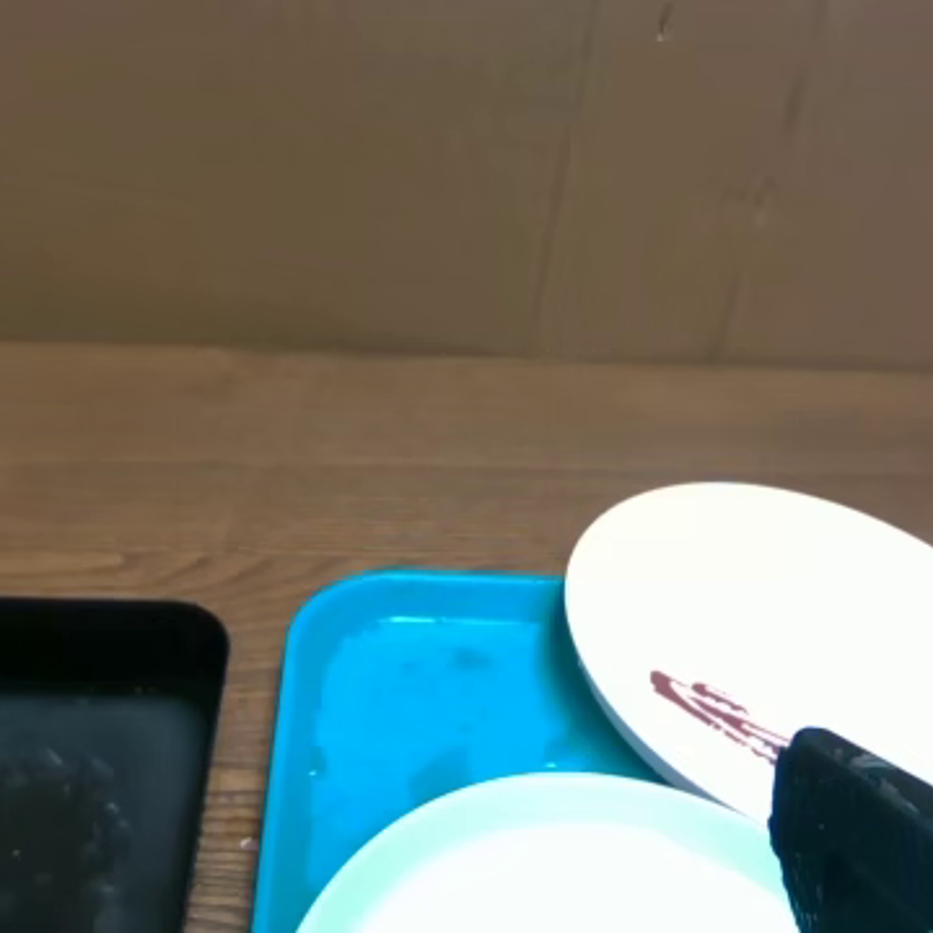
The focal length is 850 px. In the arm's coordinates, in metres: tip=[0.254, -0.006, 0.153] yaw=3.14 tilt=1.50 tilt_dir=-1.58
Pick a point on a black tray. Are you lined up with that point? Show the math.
Black tray: at (60, 688)
Spot straight below the gripper: below the image
Offset right in the image ≈ -0.103 m
Offset up in the image ≈ 0.164 m
Image right, in the arm's axes = (cos(yaw), sin(yaw)) = (cos(3.14), sin(3.14)) = (-1.000, 0.002)
Image up, in the arm's axes = (-sin(yaw), cos(yaw)) = (-0.002, -1.000)
Move = offset right * image right + offset up * image up = -0.103 * (-1.000, 0.002) + 0.164 * (-0.002, -1.000) = (0.103, -0.164) m
New position = tip + move = (0.254, -0.006) + (0.103, -0.164) = (0.357, -0.170) m
Length of the move = sqrt(0.103^2 + (-0.164)^2) = 0.194 m
Lined up (within 0.02 m)? 0.194 >= 0.02, so no
